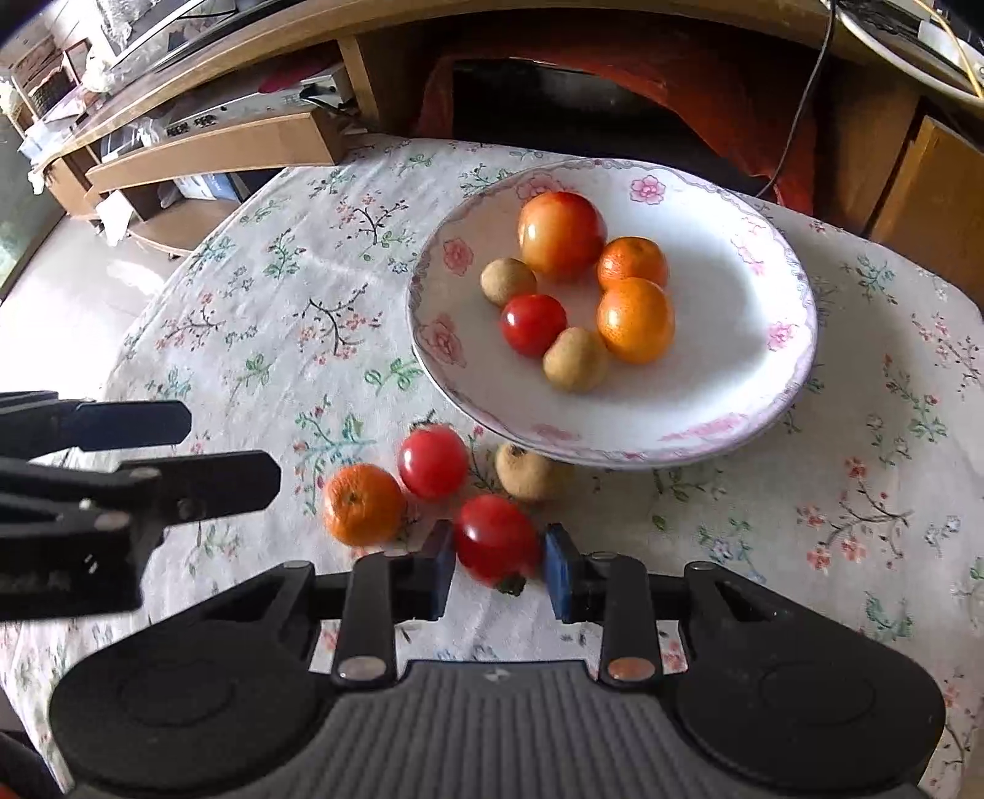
(1) If someone assumed the small red tomato located at 531,320 was exactly as large as the white floral plate located at 736,364, would they overestimate or underestimate the size of the small red tomato located at 531,320? Format: JSON
Solution: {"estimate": "overestimate"}
(2) Which of the white floral plate located at 736,364 or the tan fruit located at 575,364 would throw a shadow covering more area if both stood equally far from a single light? Format: JSON
Solution: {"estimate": "the white floral plate"}
